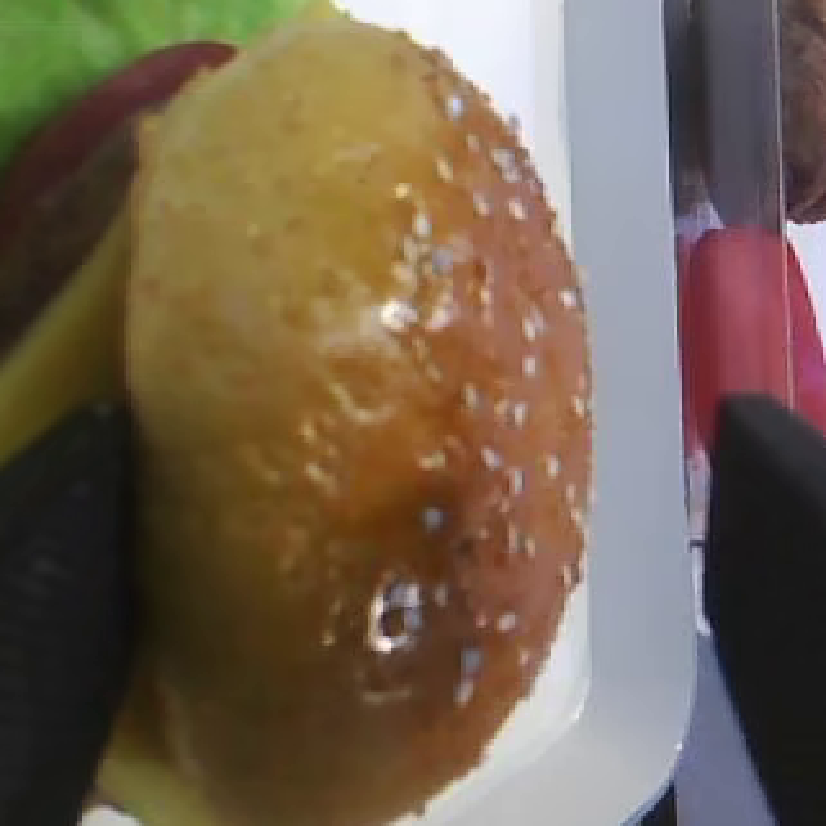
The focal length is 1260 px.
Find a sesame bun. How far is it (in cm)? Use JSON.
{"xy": [356, 358], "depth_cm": 10.3}
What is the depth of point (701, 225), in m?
0.331
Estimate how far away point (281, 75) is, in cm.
11.5
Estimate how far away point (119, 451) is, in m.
0.111
